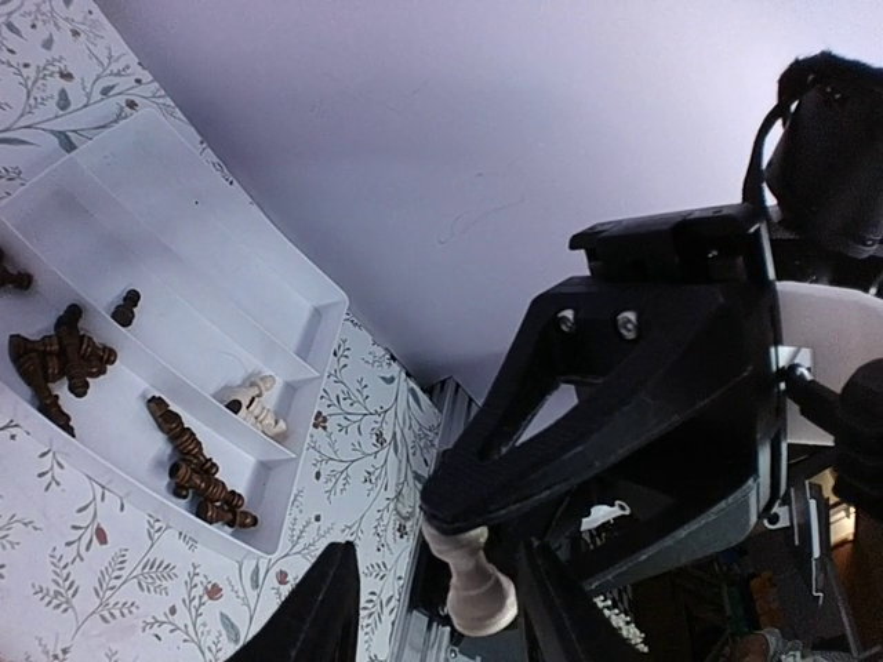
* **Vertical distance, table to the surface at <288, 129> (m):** 0.06
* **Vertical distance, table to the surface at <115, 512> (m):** 0.00
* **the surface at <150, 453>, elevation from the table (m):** 0.00
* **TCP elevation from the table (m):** 0.22
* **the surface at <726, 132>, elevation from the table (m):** 0.44
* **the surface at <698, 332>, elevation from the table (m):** 0.29
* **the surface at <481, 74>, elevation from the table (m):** 0.25
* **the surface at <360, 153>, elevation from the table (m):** 0.10
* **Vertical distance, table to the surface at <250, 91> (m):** 0.05
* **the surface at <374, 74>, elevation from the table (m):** 0.17
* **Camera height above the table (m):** 0.29
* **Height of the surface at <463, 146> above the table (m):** 0.19
